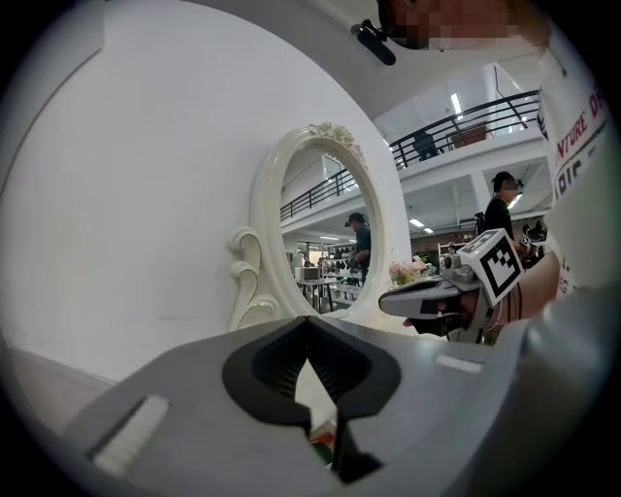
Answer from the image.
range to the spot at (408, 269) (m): 0.60
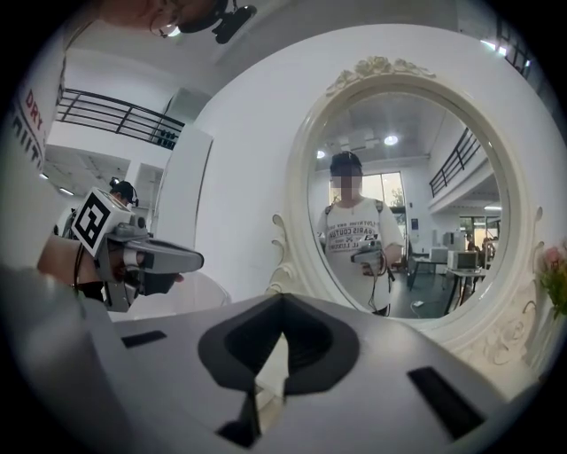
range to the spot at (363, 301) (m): 0.21
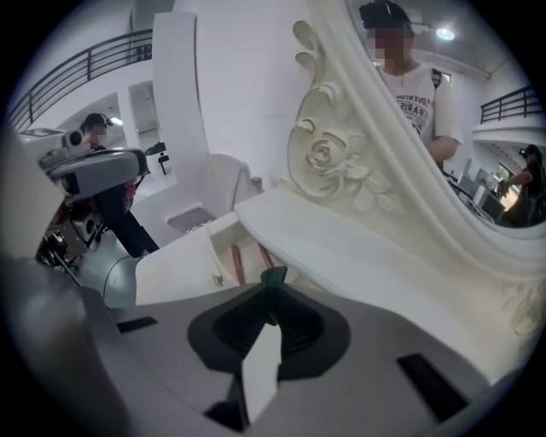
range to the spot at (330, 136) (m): 0.16
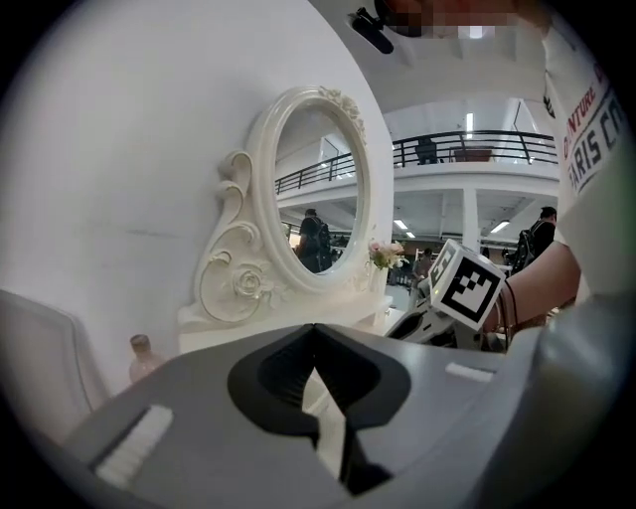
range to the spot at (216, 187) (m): 0.24
